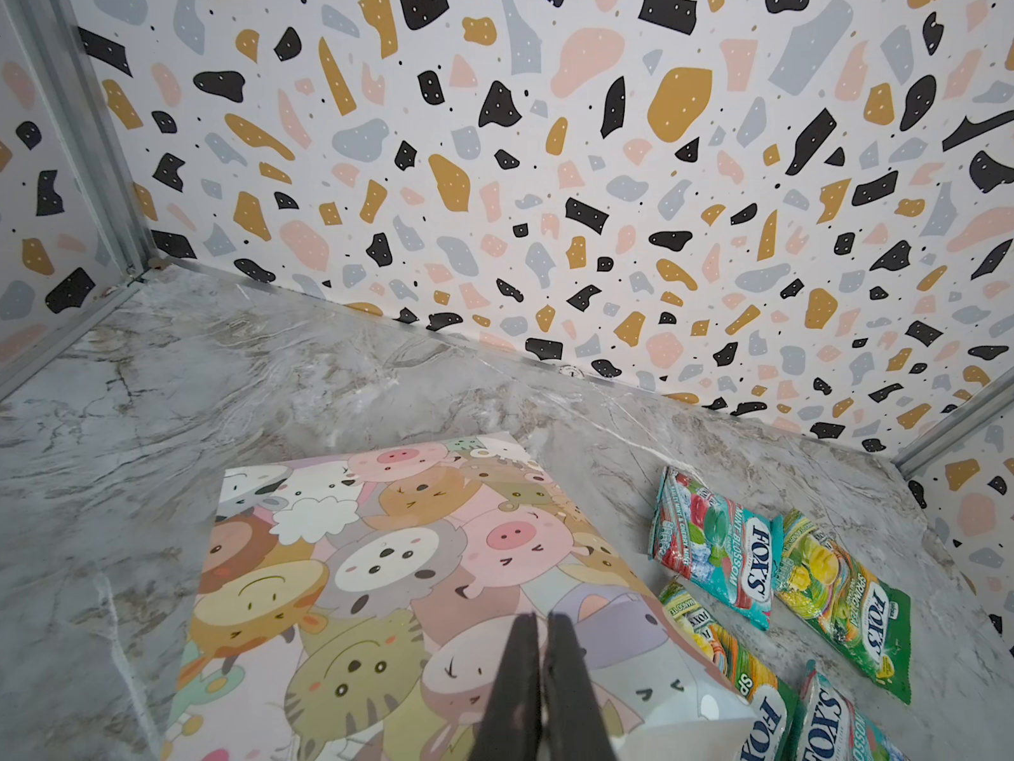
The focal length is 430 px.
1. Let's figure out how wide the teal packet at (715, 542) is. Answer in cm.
14.4
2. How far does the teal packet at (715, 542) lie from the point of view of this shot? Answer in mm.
458
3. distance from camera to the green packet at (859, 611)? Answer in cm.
46.9
